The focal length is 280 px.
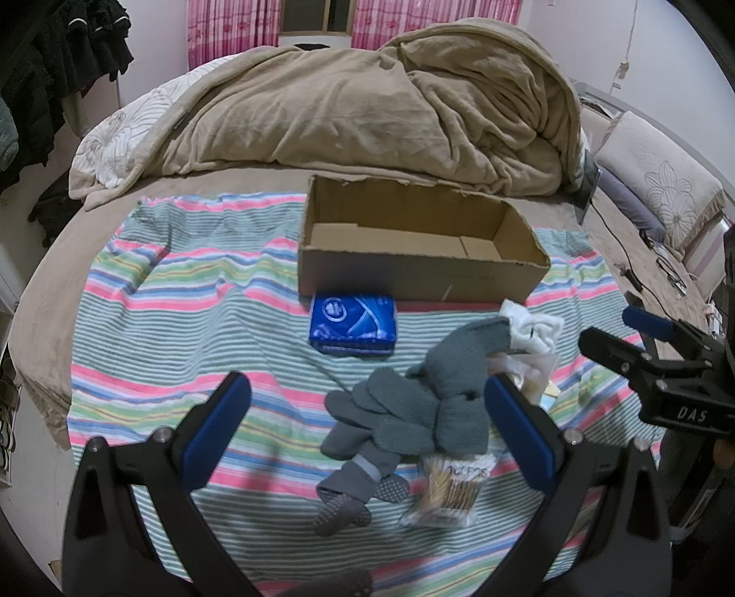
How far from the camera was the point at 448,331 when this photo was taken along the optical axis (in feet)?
0.86

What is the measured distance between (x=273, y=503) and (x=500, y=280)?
0.27 m

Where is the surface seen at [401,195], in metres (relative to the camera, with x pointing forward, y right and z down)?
(0.314, 0.042, -0.119)

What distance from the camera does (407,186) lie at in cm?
30.5

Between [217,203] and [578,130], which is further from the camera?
[578,130]

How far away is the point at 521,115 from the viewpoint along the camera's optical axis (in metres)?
0.44

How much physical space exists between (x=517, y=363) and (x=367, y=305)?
13.8 centimetres

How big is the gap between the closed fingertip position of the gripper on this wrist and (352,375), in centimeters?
10.4

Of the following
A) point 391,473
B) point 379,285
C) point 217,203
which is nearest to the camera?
point 391,473

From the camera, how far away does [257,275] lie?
25.9cm

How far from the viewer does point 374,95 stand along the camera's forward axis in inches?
16.63

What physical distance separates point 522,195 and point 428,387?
0.57 m

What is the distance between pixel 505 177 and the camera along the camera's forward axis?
50.6 cm

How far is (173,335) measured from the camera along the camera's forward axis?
0.23m

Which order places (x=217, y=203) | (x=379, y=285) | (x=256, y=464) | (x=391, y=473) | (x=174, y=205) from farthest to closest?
1. (x=217, y=203)
2. (x=174, y=205)
3. (x=379, y=285)
4. (x=391, y=473)
5. (x=256, y=464)

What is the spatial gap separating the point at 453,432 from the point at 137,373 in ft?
0.93

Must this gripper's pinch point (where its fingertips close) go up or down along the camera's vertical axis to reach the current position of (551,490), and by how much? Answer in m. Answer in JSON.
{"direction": "down", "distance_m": 0.020}

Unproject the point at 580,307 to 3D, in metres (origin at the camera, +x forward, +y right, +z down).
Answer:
(0.291, 0.282, 0.014)

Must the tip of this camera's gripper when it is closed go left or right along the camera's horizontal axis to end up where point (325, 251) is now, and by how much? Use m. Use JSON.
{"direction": "left", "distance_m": 0.031}

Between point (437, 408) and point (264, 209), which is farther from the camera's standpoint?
point (264, 209)

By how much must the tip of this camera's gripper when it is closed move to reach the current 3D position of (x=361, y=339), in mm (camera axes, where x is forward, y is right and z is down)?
(96, -3, 0)

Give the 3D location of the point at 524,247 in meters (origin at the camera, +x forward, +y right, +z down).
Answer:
(0.296, 0.190, -0.059)

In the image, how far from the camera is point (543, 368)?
0.658 ft

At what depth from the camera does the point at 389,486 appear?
0.19 m

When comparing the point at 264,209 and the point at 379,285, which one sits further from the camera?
the point at 264,209

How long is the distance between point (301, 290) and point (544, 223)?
0.54m

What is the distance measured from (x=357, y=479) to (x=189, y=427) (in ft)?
0.45
